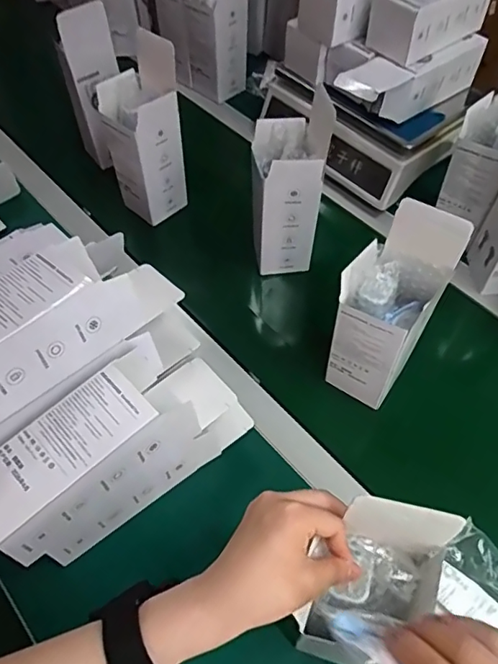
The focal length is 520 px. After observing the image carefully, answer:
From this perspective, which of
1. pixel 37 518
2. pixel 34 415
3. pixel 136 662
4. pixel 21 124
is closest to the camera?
pixel 136 662

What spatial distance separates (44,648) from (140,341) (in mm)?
266

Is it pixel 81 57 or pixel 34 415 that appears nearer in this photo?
pixel 34 415

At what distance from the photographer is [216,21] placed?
0.83m

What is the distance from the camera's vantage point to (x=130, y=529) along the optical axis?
562mm

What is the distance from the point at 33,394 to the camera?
45.7 cm

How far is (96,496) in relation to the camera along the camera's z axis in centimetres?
46.8

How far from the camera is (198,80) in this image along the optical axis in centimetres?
94.6

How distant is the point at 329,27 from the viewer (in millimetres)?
698

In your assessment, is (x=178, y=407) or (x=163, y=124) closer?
(x=178, y=407)

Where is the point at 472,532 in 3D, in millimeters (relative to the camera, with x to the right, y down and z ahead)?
(222, 199, 519)

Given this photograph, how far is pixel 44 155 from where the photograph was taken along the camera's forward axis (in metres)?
1.53

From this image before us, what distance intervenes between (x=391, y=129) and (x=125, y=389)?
531 millimetres

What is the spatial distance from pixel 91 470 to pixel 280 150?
426 mm

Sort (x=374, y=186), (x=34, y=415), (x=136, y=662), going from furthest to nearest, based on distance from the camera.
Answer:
(x=374, y=186) > (x=34, y=415) > (x=136, y=662)

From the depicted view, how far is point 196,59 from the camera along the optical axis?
2.989 feet

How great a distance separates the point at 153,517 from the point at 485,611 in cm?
33.8

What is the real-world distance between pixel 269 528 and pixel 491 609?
0.957 ft

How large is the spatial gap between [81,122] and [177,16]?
0.27m

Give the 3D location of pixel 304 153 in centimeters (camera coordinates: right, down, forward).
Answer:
(6.2, -20.1, 59.0)

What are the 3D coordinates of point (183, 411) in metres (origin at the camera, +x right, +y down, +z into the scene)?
(-0.060, 0.073, 0.481)

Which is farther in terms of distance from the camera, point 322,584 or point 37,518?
point 37,518

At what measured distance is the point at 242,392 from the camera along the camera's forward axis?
25.13 inches
